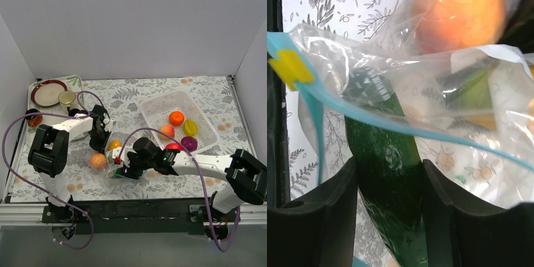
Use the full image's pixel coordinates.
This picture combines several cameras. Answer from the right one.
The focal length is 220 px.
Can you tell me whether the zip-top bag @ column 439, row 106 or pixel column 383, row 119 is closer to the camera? I'd say pixel column 383, row 119.
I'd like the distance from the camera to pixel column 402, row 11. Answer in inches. The camera is 8.7 inches from pixel column 402, row 11.
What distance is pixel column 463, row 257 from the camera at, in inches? 2.7 inches or so.
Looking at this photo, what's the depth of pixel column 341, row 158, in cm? Depth: 21.4 centimeters.
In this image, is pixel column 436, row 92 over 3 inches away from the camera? Yes
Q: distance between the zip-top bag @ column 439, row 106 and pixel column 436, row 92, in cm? The distance is about 1.3 centimeters.
